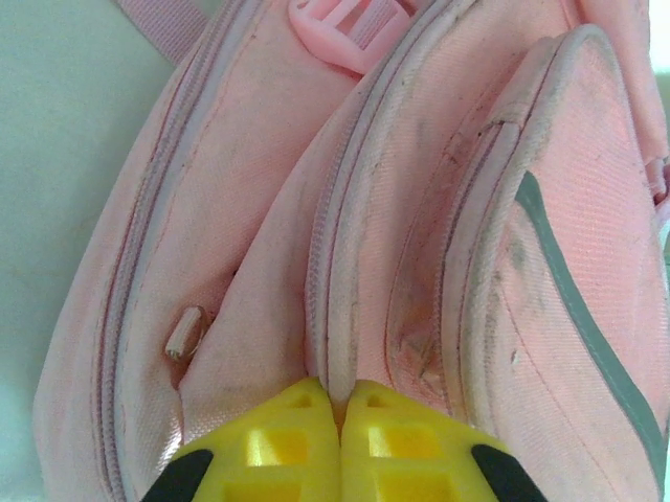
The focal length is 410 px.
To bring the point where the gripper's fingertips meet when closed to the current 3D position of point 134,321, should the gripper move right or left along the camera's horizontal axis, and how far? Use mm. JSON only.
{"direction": "left", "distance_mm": 53}

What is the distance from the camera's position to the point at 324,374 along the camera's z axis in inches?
3.50

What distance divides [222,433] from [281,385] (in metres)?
0.038

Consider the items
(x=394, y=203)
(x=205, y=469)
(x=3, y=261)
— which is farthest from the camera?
(x=3, y=261)

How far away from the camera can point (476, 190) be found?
0.100 meters

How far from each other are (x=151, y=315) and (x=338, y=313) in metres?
0.051

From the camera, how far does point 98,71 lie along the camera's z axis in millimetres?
144

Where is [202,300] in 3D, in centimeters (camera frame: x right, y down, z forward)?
(-3.6, 1.4, 11.2)

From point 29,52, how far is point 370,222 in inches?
4.99

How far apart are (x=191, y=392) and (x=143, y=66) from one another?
0.122m

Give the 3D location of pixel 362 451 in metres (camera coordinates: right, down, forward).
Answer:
(0.004, 0.031, 0.063)

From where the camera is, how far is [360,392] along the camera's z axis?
0.275ft

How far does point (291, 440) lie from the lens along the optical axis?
71 millimetres

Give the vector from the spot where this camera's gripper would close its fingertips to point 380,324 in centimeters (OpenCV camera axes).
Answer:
(1.0, -1.6, 1.2)

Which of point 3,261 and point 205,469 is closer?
point 205,469

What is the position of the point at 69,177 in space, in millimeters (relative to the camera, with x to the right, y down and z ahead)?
(-93, -26, 142)

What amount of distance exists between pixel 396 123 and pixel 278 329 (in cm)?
5.9

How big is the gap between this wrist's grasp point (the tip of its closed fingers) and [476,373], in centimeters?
3.2

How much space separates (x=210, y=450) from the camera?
0.208ft

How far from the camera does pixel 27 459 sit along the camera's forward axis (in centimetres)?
14.4

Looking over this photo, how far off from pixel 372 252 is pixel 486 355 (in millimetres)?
36

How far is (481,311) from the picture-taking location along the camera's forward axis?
96 millimetres

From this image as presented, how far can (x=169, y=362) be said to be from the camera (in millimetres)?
106

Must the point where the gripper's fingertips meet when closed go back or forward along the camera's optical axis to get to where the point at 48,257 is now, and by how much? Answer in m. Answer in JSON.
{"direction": "forward", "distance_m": 0.048}

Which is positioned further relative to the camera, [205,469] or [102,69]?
[102,69]

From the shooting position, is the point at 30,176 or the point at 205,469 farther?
the point at 30,176

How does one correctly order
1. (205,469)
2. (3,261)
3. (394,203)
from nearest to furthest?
1. (205,469)
2. (394,203)
3. (3,261)
